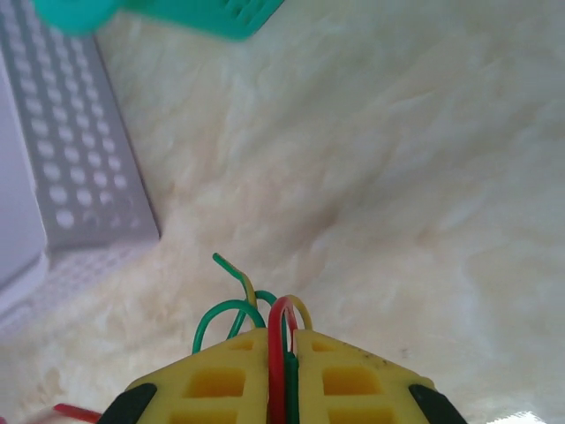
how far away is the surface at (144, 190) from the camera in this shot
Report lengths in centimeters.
25.0

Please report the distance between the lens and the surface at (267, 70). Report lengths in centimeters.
21.0

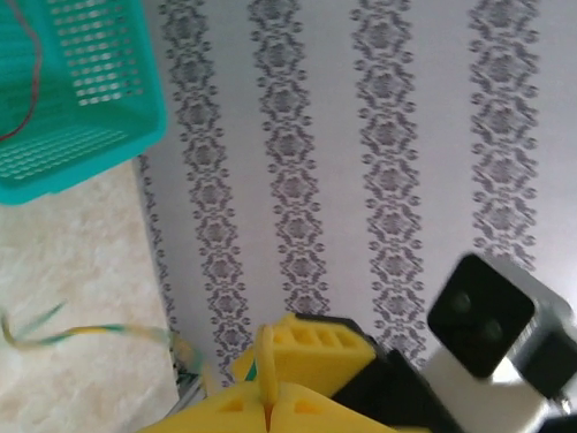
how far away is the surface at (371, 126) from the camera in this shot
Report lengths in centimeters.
60.4

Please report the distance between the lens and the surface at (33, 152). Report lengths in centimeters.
39.9

